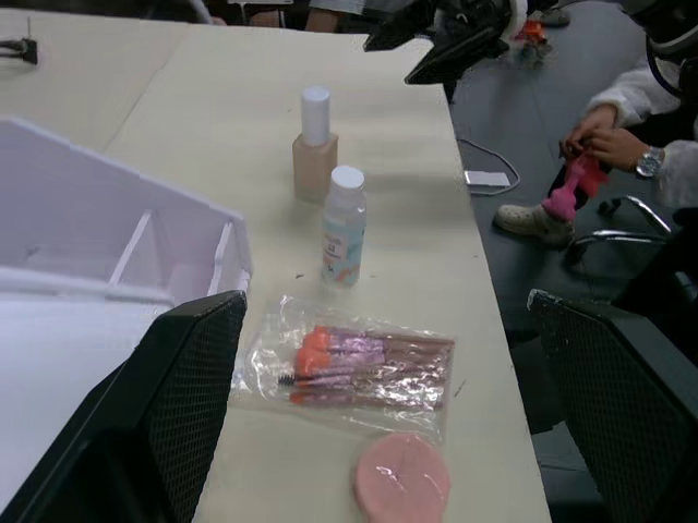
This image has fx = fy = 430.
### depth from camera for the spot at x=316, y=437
Approx. 26.5 cm.

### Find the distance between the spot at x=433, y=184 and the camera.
Approx. 43.7 cm.

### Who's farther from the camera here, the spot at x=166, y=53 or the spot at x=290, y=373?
The spot at x=166, y=53.

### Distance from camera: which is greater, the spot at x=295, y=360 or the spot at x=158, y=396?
The spot at x=295, y=360.

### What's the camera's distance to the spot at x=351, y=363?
Approx. 29.9 cm.

